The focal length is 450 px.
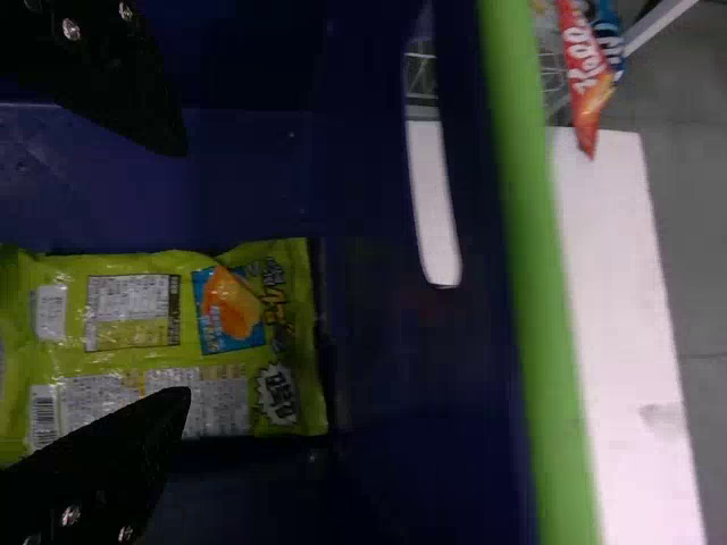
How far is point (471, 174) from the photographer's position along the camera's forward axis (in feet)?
0.447

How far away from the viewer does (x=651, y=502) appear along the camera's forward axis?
454 millimetres

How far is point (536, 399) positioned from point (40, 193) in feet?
1.404

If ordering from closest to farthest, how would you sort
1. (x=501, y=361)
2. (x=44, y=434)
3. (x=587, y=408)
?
1. (x=501, y=361)
2. (x=44, y=434)
3. (x=587, y=408)

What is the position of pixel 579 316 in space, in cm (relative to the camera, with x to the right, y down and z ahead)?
(22.7, 5.0, 47.8)

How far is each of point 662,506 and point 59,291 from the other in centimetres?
59.2

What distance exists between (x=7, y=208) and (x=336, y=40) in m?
0.306

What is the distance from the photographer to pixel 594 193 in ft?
1.653

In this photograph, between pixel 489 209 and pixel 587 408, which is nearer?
pixel 489 209

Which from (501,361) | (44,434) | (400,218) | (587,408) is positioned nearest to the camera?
(501,361)

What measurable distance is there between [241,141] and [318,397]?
0.246m

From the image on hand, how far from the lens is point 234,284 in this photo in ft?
1.177

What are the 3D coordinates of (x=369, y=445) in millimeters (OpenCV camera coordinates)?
(1, 110, 279)

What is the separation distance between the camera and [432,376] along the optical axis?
0.177m

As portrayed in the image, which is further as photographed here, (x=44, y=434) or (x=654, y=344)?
(x=654, y=344)

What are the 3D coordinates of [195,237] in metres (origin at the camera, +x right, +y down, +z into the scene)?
(-0.153, -0.029, 0.397)

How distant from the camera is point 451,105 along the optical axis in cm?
14.9

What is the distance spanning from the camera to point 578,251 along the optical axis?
49.0cm

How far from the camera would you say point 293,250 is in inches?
15.59

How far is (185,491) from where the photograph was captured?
328 millimetres

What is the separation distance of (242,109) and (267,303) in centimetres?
19.3

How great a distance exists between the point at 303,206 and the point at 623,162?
37.6 cm
